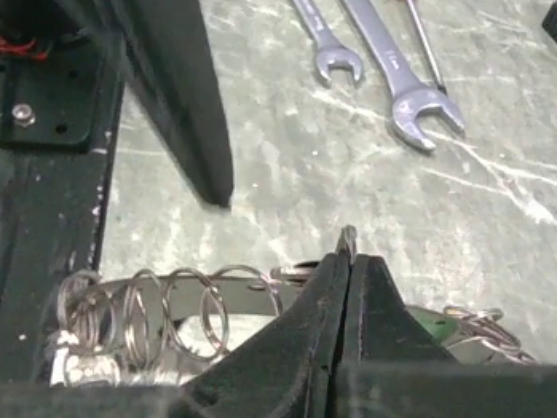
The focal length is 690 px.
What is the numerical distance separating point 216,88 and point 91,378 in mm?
242

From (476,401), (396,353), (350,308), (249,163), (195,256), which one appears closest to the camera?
(476,401)

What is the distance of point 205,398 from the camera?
7.7 cm

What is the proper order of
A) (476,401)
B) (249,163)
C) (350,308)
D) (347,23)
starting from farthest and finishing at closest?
(347,23), (249,163), (350,308), (476,401)

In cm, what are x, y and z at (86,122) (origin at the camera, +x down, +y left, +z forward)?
(-5.1, 10.8, 41.7)

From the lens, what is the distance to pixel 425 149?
437mm

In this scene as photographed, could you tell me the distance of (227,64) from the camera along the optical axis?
1.515ft

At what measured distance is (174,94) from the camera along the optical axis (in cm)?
12.6

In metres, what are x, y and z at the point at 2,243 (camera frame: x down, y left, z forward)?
(0.017, 0.140, 0.382)

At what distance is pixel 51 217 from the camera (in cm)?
39.2

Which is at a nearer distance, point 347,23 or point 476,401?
point 476,401

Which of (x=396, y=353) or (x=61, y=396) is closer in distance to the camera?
(x=61, y=396)

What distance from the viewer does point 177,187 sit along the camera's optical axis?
0.411 meters

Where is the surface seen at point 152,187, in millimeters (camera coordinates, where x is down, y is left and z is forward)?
(-13, 70, 410)

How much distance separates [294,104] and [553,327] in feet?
0.694

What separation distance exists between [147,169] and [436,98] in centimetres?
19.2

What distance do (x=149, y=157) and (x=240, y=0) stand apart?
0.475ft

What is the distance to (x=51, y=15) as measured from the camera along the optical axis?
41.9 cm

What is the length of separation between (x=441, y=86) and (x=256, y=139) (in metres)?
0.136

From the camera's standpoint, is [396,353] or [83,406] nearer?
[83,406]

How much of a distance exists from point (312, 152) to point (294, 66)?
0.231ft

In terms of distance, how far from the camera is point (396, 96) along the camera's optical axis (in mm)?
453

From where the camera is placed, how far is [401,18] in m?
0.499
